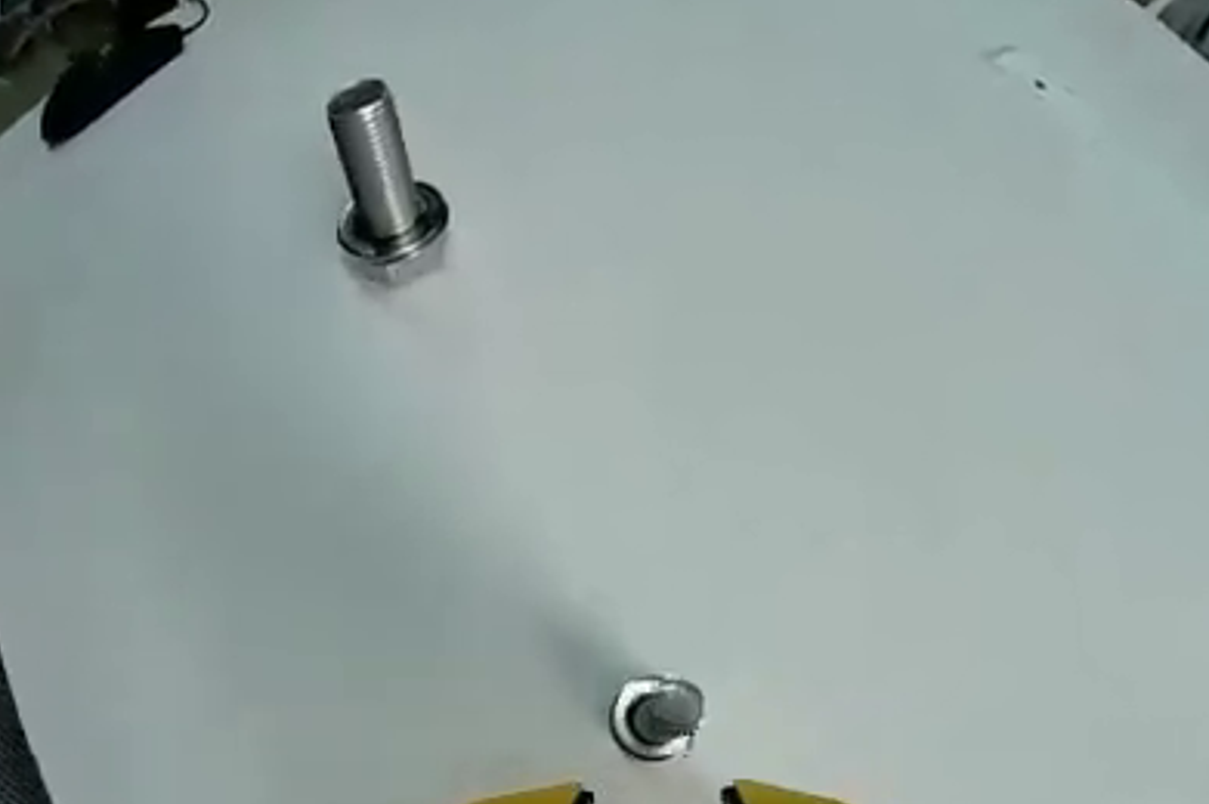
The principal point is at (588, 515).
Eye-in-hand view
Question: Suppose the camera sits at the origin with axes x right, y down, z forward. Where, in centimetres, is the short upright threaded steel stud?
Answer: [0.7, 5.2, 15.3]

